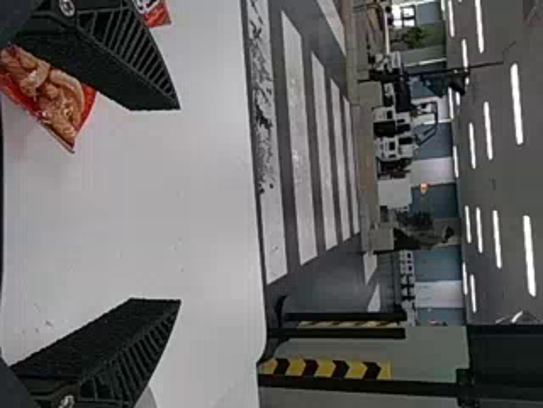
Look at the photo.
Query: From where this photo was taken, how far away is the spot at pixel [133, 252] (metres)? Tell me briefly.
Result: About 0.37 m.
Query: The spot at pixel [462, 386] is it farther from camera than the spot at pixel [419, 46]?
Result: No
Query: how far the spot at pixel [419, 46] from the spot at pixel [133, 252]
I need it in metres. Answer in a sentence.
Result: My estimate is 15.00 m.
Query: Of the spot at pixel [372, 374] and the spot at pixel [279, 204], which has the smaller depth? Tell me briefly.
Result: Going with the spot at pixel [372, 374].
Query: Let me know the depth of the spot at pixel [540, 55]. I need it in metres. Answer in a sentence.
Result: Its depth is about 4.35 m.
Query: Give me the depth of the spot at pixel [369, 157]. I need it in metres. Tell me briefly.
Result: Looks like 7.39 m.
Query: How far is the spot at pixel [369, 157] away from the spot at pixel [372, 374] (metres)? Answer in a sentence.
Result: I get 5.83 m.
